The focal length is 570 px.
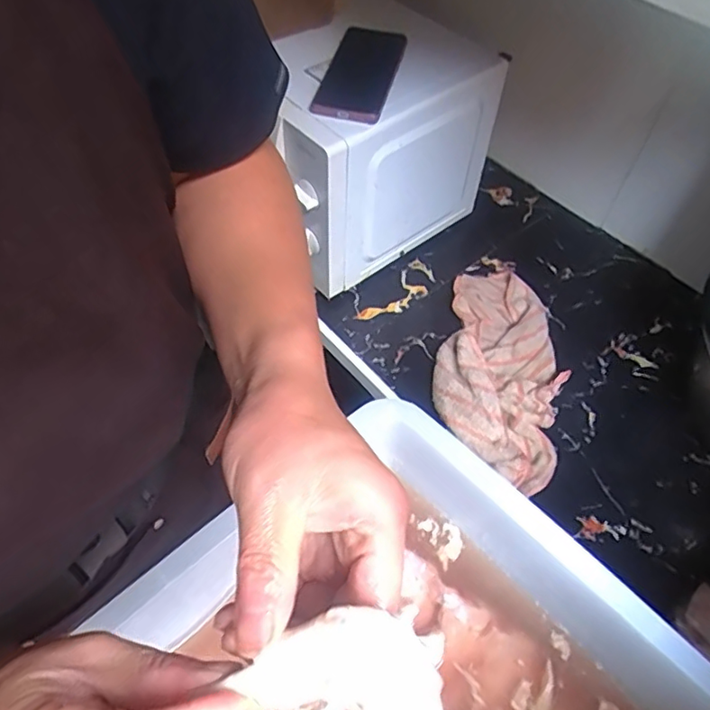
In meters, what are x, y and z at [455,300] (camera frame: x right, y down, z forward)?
(0.136, -0.074, 0.779)

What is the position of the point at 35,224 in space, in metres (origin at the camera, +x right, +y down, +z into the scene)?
(-0.123, -0.050, 0.221)

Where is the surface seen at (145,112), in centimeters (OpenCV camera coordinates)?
(-9.8, -11.3, 26.7)

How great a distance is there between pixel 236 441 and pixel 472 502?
1.042ft

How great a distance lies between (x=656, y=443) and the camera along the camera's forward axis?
2.074ft

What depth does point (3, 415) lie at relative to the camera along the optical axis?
0.23m

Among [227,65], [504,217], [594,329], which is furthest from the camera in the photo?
[504,217]

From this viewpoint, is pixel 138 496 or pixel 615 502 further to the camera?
pixel 615 502

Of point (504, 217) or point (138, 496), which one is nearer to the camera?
point (138, 496)

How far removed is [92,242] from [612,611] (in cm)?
42.4

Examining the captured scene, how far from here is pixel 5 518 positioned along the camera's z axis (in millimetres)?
235

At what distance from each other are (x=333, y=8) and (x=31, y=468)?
65.3cm

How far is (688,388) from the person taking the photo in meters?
0.66

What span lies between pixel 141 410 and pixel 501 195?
2.451 feet

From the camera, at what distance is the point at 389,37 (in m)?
0.68

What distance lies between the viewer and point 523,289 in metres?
0.75

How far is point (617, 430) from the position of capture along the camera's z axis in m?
0.65

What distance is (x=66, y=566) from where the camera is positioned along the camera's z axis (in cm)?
33.1

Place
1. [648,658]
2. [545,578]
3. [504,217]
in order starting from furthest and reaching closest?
[504,217], [545,578], [648,658]

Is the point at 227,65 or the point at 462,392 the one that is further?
the point at 462,392

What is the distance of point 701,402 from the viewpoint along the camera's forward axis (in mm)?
642

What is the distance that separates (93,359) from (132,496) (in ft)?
0.45

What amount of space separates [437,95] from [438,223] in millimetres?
164
